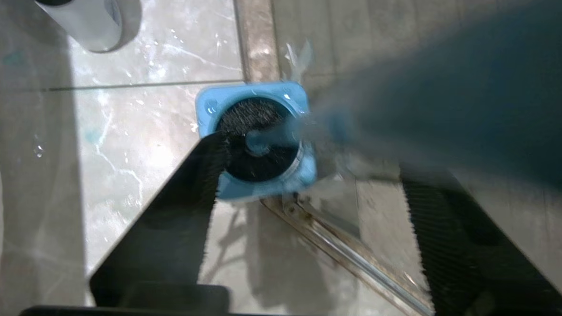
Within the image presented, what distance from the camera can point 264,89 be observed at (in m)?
0.28

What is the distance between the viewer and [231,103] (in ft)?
0.88

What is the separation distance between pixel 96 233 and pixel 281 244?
259 millimetres

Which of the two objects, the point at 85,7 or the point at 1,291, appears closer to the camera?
the point at 85,7

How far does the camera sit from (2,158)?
38.0cm

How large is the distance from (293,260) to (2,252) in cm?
38.7

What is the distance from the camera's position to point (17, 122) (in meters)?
0.38

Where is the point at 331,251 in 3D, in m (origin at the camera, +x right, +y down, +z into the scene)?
(0.075, 0.139, 0.457)

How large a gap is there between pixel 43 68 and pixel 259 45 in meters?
0.28

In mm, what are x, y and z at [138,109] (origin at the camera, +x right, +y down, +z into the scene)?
(-192, -66, 414)

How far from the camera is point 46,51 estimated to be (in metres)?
0.39

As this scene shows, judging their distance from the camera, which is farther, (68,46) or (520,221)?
(520,221)

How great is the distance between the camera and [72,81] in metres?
0.40

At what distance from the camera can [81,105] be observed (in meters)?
0.40

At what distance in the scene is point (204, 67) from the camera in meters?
0.43

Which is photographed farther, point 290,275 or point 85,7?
point 290,275

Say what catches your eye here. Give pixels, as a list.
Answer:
- blurred teal handle (453, 84)

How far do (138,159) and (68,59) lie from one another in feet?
0.50
